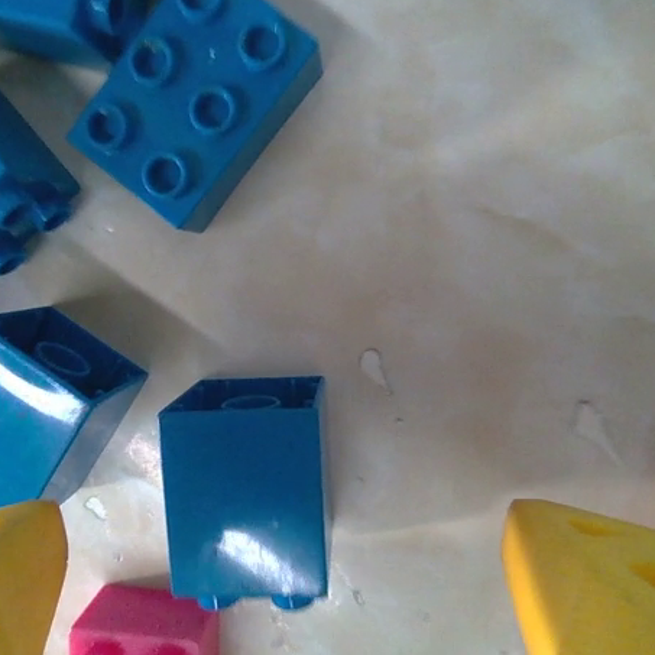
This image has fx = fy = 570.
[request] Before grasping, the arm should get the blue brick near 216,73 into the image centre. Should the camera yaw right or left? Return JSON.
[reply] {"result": "left"}
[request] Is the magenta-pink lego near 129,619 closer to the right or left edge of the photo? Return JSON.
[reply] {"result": "left"}
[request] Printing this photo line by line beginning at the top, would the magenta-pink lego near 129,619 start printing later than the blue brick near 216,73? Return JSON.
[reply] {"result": "yes"}
